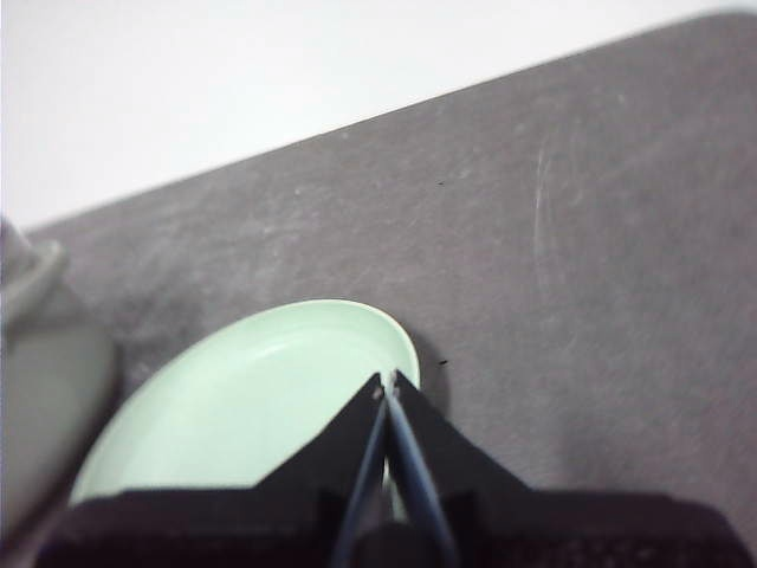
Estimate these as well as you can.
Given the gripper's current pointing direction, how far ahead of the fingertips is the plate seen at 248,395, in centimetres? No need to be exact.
18 centimetres
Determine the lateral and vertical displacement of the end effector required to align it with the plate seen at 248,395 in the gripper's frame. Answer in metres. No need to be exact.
0.09 metres left, 0.12 metres down
